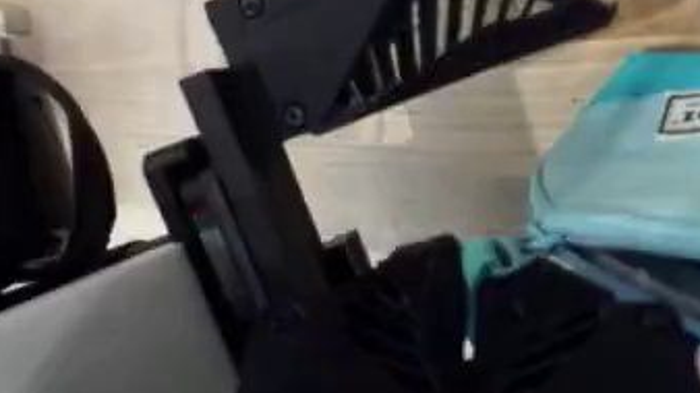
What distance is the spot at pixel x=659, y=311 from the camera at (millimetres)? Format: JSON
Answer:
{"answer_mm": 133}
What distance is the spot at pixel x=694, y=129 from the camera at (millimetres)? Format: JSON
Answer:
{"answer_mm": 214}
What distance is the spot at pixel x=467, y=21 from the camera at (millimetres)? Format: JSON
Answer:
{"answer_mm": 203}
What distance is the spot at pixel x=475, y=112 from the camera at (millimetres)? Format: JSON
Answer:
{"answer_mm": 307}
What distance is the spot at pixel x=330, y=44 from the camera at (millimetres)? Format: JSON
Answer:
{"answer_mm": 194}
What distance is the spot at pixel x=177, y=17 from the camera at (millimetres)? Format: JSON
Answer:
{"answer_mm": 405}
